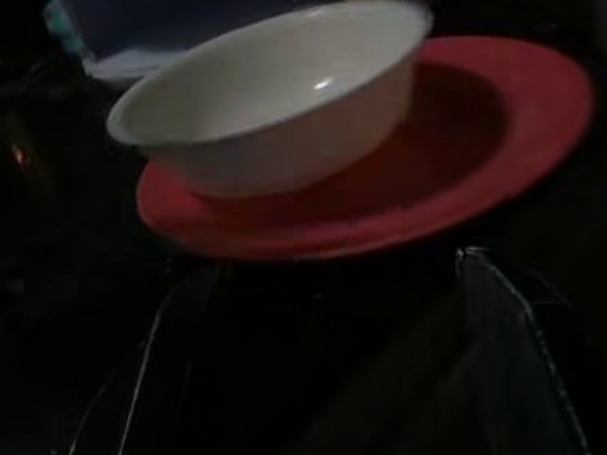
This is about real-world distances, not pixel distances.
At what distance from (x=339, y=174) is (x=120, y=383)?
23.7 cm

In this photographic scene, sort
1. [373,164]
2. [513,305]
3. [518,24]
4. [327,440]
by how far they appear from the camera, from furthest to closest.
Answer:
[518,24] > [373,164] > [327,440] > [513,305]

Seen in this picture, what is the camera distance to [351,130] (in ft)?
0.906

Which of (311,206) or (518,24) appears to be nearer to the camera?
(311,206)

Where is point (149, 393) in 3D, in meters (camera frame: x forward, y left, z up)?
(0.076, 0.017, -0.018)

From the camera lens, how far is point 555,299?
3.46 inches

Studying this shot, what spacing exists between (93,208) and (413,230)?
0.679 feet

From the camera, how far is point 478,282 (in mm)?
102

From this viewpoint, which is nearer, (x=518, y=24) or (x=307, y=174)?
(x=307, y=174)

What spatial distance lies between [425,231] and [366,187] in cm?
5.7

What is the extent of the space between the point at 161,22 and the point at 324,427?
1.348 ft

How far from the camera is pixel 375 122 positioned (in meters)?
0.282

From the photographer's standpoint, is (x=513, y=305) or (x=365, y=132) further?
(x=365, y=132)

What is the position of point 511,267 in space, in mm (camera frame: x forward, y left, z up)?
(98, -30, -5)

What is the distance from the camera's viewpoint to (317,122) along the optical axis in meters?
0.263

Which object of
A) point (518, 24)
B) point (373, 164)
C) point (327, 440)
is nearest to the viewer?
point (327, 440)

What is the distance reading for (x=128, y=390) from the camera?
3.01 inches

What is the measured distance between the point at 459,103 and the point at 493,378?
25.7 cm

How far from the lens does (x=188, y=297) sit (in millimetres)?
90

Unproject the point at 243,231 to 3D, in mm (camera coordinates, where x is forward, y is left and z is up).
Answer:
(278, 24, -1)

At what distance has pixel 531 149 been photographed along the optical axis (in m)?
0.273

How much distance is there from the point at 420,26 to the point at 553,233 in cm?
11.7

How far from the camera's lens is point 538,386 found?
79 millimetres
